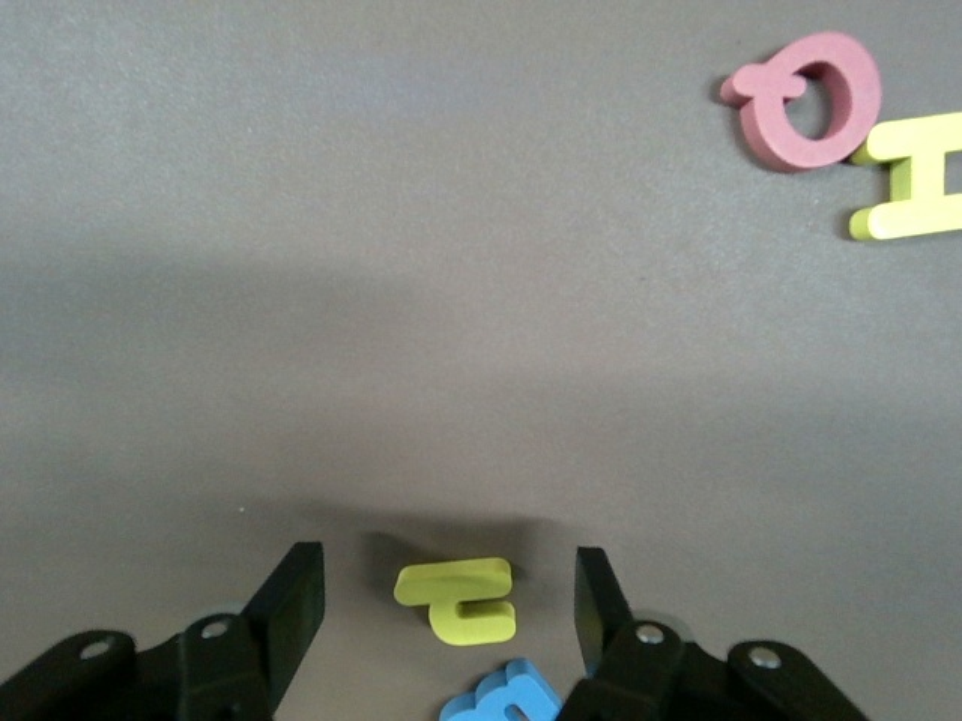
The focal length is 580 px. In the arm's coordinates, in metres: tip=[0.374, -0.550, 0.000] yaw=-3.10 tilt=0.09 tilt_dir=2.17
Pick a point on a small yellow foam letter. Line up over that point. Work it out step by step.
Small yellow foam letter: pixel (459, 600)
Spot straight below the gripper: (449, 586)
Offset right in the picture ≈ 0.003 m
Offset up in the picture ≈ -0.004 m
Picture right, in the arm's axes = (cos(yaw), sin(yaw)) = (cos(-3.10), sin(-3.10)) = (-0.999, -0.042)
Picture up, in the arm's axes = (-sin(yaw), cos(yaw)) = (0.042, -0.999)
Move = offset right × picture right + offset up × picture up = 0.003 × (-0.999, -0.042) + (-0.004) × (0.042, -0.999) = (-0.003, 0.004) m
Goal = tip + move = (0.374, -0.550) + (-0.003, 0.004) = (0.371, -0.546) m
Distance to move = √((-0.003)² + 0.004²) = 0.005 m
Lined up to begin with (within 0.02 m)? 0.005 < 0.02, so yes
